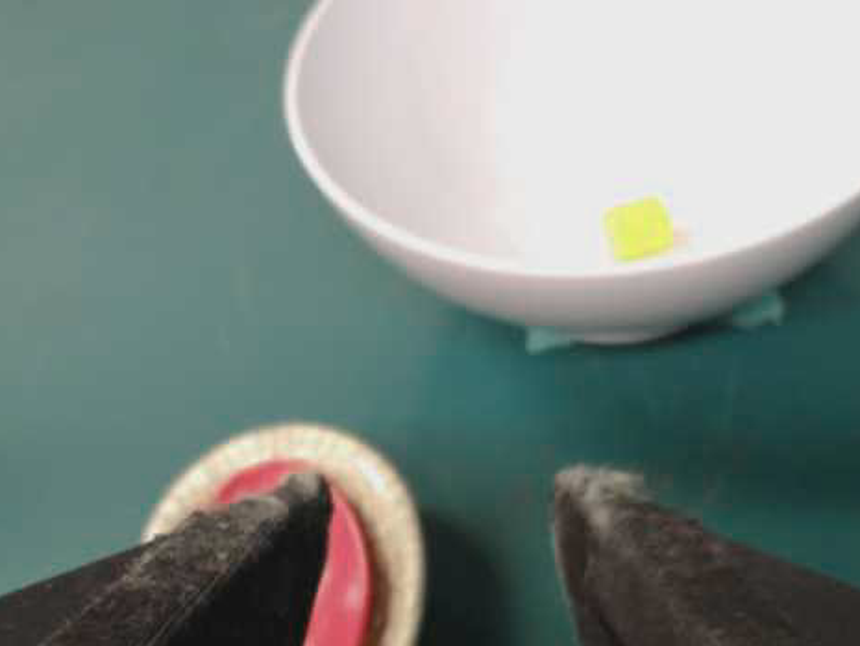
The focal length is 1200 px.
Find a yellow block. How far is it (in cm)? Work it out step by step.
Location: (640, 232)
Edges: (610, 238), (670, 221)
Span in pixels = √((670 − 610)² + (238 − 221)²) = 62 px
True span ≈ 1.6 cm
Distance = focal length × true span ÷ span in pixels = 1200 × 1.6 ÷ 62 = 31.0 cm
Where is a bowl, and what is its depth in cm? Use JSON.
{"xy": [476, 134], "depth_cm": 33.7}
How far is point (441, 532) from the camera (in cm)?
28.5
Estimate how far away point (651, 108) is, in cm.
34.4
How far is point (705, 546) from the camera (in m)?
0.118
